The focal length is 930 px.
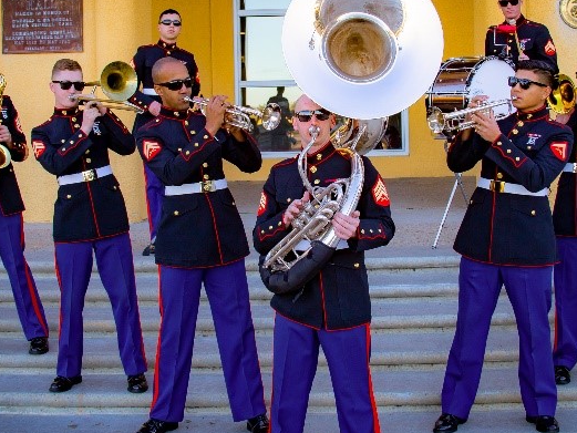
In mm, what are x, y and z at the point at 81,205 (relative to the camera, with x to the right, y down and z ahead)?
(-1221, -65, 5532)

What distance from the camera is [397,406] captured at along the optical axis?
17.8 ft

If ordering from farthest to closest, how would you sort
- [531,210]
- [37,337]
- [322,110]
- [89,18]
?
1. [89,18]
2. [37,337]
3. [531,210]
4. [322,110]

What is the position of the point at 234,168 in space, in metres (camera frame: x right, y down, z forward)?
(-0.74, -0.65, 12.68)

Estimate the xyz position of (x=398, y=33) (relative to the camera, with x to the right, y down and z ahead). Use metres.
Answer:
(0.48, -0.81, 4.09)

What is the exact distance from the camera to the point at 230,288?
4984mm

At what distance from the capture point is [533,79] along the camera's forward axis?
4788 mm

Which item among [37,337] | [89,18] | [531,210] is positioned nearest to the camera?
[531,210]

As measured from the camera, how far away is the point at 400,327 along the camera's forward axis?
20.8ft

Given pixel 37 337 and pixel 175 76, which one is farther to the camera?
pixel 37 337

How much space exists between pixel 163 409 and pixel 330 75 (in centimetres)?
210

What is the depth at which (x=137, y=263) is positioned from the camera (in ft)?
24.3

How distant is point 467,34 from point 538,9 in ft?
9.93

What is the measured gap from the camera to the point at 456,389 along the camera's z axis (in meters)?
4.98

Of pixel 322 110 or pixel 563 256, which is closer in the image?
pixel 322 110

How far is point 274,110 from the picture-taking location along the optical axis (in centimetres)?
443

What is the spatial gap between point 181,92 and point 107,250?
119 centimetres

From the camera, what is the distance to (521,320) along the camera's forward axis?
16.0ft

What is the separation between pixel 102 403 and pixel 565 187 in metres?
3.07

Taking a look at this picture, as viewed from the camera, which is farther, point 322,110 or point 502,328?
point 502,328

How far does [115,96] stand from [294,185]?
1605 mm

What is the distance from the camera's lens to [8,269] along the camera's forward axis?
245 inches

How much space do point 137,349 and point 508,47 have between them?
367 centimetres
